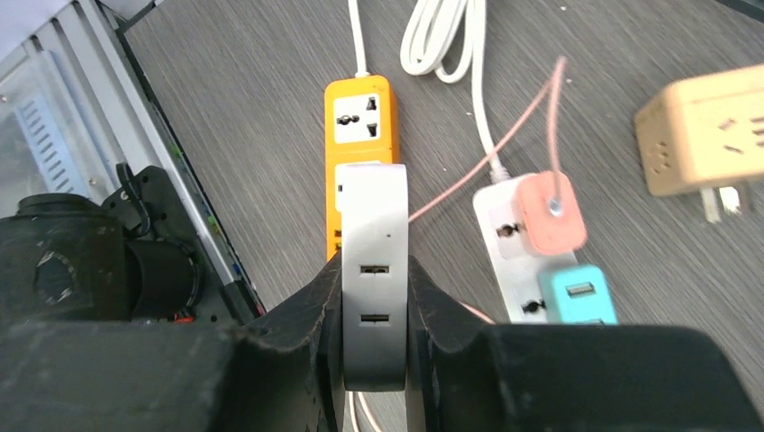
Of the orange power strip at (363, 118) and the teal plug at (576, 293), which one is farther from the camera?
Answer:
The orange power strip
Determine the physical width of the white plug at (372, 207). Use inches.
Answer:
About 0.7 inches
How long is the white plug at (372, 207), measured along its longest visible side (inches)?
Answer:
About 2.5 inches
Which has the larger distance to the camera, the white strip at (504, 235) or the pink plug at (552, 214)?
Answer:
The white strip
